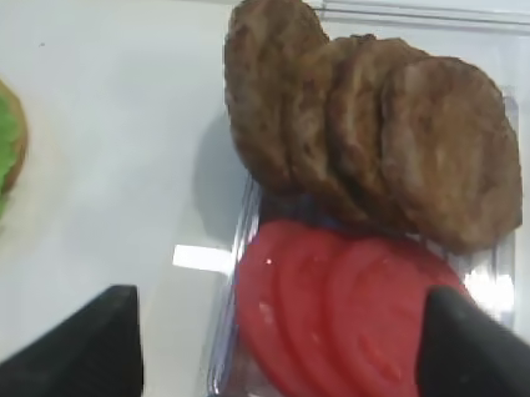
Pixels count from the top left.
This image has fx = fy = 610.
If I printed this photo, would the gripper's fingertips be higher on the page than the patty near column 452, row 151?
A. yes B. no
B
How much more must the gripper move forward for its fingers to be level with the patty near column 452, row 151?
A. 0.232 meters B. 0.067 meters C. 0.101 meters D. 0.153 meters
D
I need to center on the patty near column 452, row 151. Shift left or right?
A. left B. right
B
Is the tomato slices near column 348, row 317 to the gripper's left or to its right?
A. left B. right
B
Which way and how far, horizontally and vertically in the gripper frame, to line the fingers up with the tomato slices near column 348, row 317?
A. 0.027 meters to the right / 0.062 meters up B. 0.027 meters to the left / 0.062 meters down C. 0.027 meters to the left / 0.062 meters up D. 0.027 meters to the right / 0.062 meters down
D
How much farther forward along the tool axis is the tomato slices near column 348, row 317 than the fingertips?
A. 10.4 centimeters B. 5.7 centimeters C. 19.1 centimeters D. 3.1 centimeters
A
